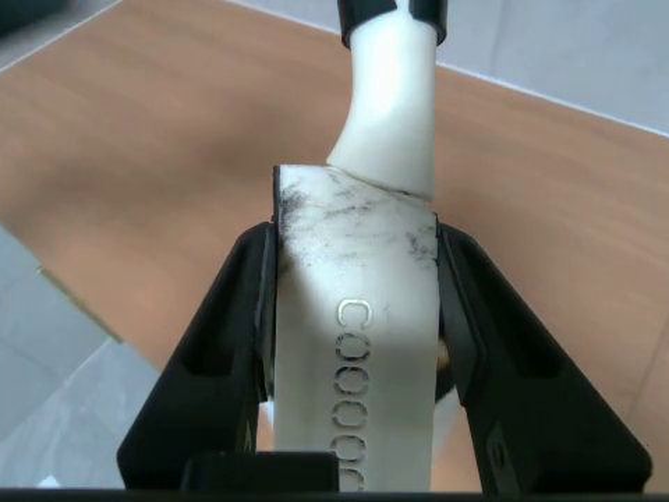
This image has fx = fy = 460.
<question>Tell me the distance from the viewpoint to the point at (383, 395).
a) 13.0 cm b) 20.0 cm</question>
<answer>a</answer>
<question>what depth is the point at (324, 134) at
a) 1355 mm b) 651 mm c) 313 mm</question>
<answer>b</answer>
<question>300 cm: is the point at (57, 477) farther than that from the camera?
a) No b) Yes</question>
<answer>a</answer>
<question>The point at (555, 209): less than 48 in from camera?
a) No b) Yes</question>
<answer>b</answer>
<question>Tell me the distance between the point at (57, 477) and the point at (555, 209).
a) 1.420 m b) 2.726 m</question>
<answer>a</answer>
